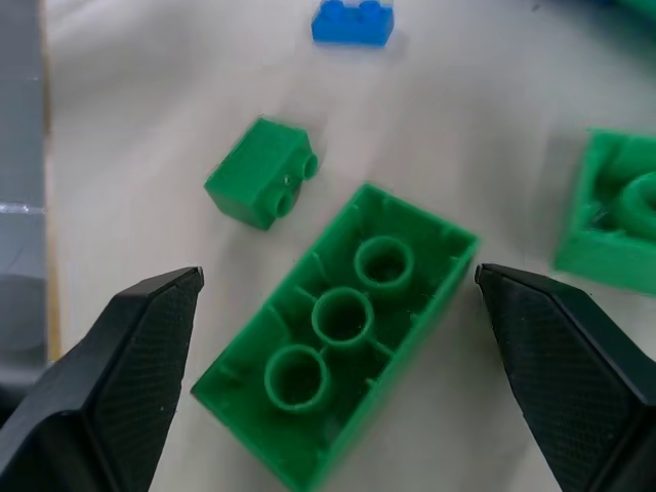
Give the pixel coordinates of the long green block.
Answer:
(338, 332)

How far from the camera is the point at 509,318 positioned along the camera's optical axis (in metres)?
0.09

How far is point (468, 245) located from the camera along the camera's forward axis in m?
0.09

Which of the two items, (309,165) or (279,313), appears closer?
(279,313)

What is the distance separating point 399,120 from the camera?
0.464 feet

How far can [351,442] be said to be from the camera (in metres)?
0.09

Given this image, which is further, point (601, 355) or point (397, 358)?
point (397, 358)

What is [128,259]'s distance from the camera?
0.441ft

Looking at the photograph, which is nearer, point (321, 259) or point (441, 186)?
point (321, 259)

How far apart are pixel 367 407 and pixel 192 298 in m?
0.04

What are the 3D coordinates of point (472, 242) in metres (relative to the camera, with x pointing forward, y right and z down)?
(0.091, 0.033, -0.001)

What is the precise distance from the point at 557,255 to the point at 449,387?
1.73 inches

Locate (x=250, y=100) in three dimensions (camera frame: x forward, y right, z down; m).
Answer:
(0.163, -0.029, -0.058)

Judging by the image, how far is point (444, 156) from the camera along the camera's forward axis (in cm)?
12.9

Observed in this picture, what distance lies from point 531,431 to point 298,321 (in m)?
0.05

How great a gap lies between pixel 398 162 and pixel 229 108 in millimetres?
74

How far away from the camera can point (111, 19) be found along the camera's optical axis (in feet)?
0.71

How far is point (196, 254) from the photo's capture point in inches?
5.13
